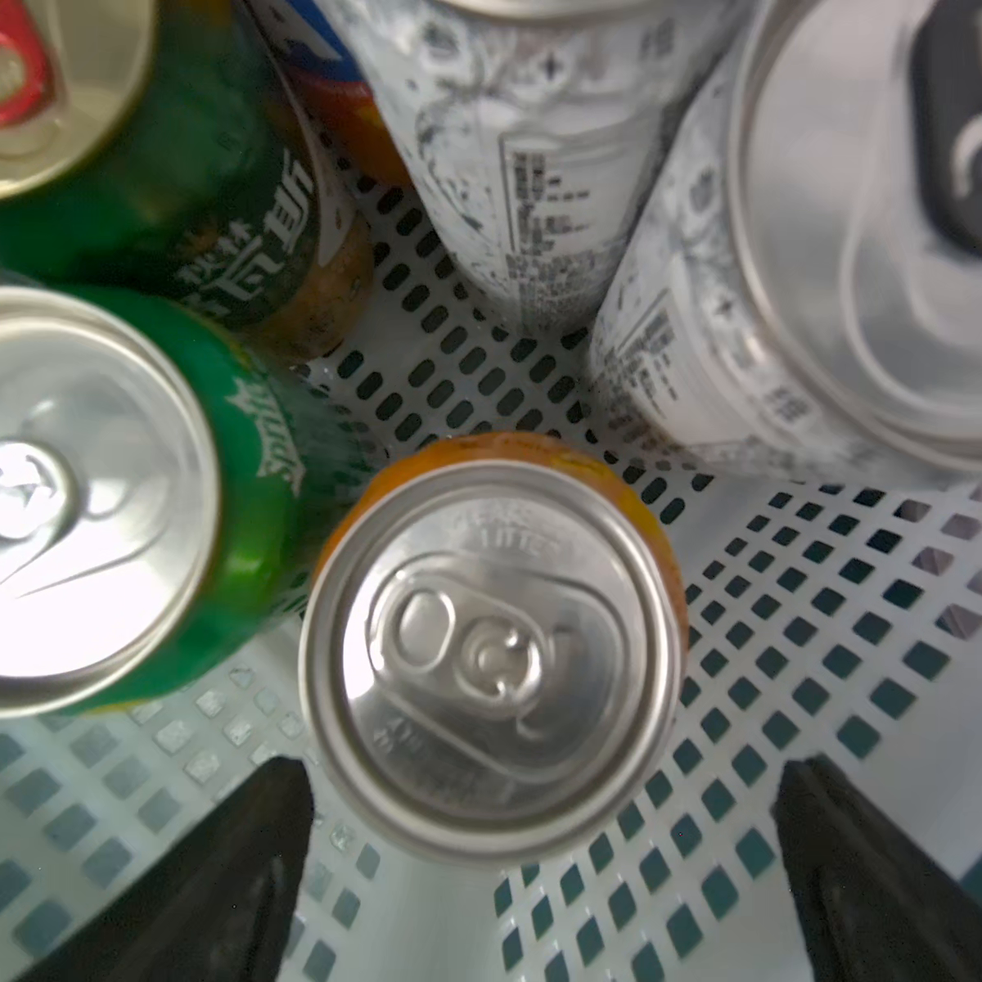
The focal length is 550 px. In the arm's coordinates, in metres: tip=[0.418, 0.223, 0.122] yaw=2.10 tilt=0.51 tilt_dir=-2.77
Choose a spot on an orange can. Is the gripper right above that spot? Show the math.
Orange can: at (489, 655)
Where the gripper would land: (530, 765)
Gap right in the picture ~ -0.008 m
Gap up in the picture ~ 0.020 m
Picture right, in the arm's axes = (cos(yaw), sin(yaw)) = (cos(2.10), sin(2.10)) = (-0.505, 0.863)
Picture up, in the arm's axes = (-sin(yaw), cos(yaw)) = (-0.863, -0.505)
Move = gap right * picture right + gap up * picture up = -0.008 * (-0.505, 0.863) + 0.020 * (-0.863, -0.505) = (-0.013, -0.017) m
New position = tip + move = (0.418, 0.223) + (-0.013, -0.017) = (0.405, 0.206) m
Distance to move = sqrt((-0.013)**2 + (-0.017)**2) = 0.021 m
Lined up (within 0.02 m)? 0.021 >= 0.02, so no
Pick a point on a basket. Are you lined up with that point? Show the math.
Basket: at (837, 596)
Where the gripper would land: (530, 765)
Gap right in the picture ~ 0.086 m
Gap up in the picture ~ 0.024 m
Picture right, in the arm's axes = (cos(yaw), sin(yaw)) = (cos(2.10), sin(2.10)) = (-0.505, 0.863)
Picture up, in the arm's axes = (-sin(yaw), cos(yaw)) = (-0.863, -0.505)
Move = gap right * picture right + gap up * picture up = 0.086 * (-0.505, 0.863) + 0.024 * (-0.863, -0.505) = (-0.064, 0.062) m
New position = tip + move = (0.418, 0.223) + (-0.064, 0.062) = (0.354, 0.285) m
Distance to move = sqrt((-0.064)**2 + 0.062**2) = 0.089 m
Lined up (within 0.02 m)? 0.089 >= 0.02, so no
